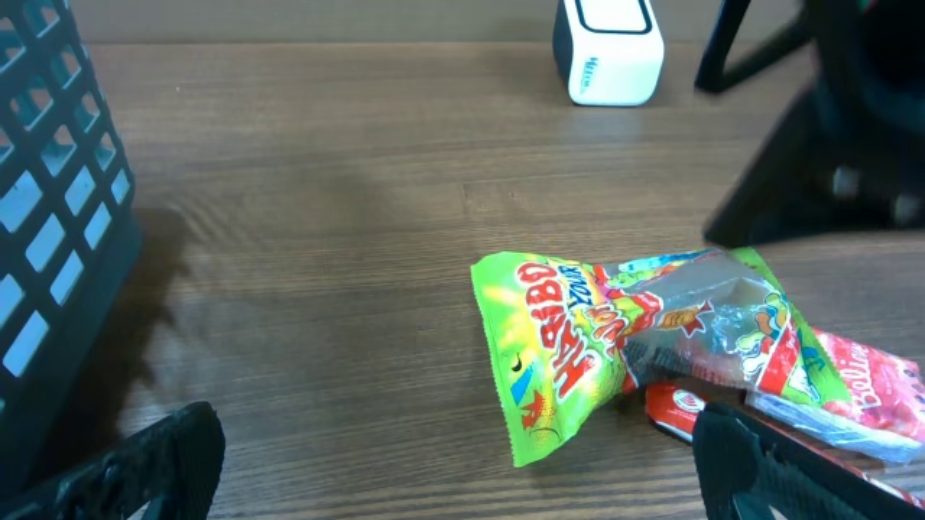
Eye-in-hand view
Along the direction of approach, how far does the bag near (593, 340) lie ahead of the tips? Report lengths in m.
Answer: 0.108 meters along the approach axis.
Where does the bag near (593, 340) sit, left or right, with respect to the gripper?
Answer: Should be right.
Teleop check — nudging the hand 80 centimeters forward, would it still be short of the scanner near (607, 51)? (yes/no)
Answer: No
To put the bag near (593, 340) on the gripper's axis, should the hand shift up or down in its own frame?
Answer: Move the gripper down.
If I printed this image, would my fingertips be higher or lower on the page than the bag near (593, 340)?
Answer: The fingertips are lower in the image.
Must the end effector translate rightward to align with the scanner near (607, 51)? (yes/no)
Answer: Yes
